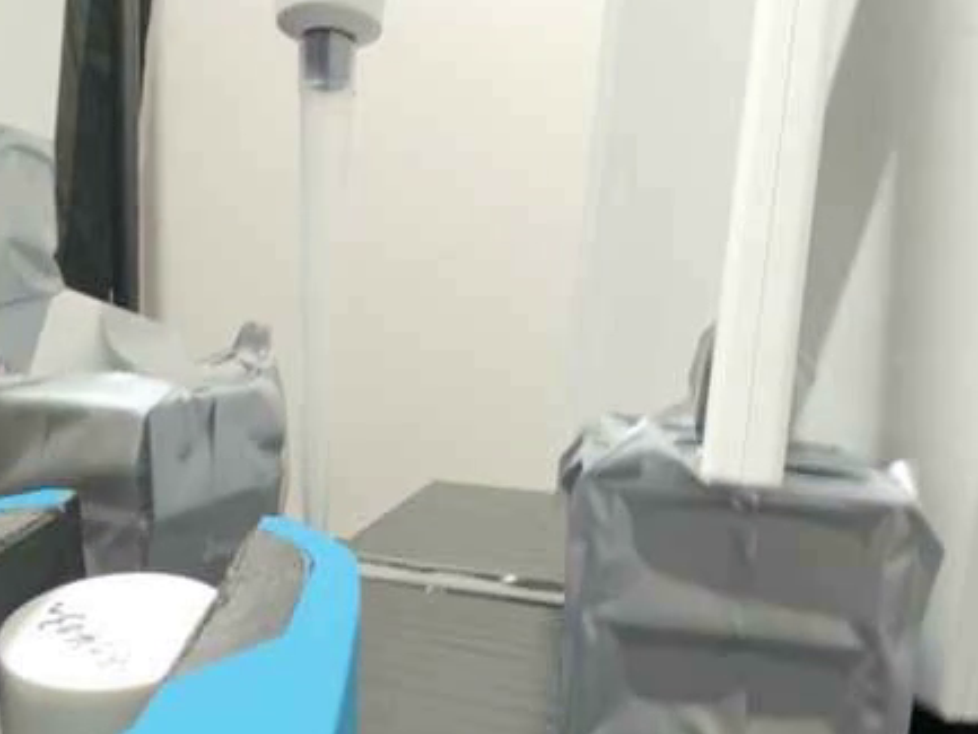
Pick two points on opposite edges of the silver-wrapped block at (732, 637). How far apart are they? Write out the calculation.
Physical size ≈ 8.9 cm
Edges: (563, 636), (918, 640)
Apparent size = √((918 − 563)² + (640 − 636)²) = 355 px
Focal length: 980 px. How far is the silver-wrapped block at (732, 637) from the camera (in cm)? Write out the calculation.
Depth = focal length × physical size / apparent size = 980 × 8.9 / 355 = 24.6 cm
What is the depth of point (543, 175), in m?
1.19
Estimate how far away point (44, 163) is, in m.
0.36
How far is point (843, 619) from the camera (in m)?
0.25
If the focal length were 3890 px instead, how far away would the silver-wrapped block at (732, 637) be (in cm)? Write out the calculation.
Depth = focal length × physical size / apparent size = 3890 × 8.9 / 355 = 97.5 cm
